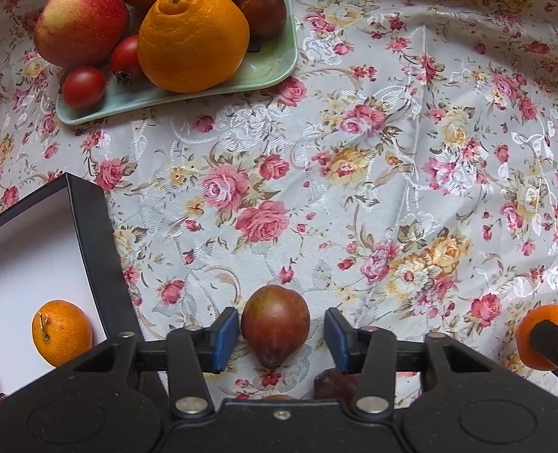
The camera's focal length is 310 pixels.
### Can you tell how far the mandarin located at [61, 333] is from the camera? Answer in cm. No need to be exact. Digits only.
13

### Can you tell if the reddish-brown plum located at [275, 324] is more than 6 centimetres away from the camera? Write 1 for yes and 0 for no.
1

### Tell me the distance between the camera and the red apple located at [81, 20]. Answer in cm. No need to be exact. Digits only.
13

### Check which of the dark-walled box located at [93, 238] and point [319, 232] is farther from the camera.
point [319, 232]

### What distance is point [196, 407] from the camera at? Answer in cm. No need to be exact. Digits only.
6

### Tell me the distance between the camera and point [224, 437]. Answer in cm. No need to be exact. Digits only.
5

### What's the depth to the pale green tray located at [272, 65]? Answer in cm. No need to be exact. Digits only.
19

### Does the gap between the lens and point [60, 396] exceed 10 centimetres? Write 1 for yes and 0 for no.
0

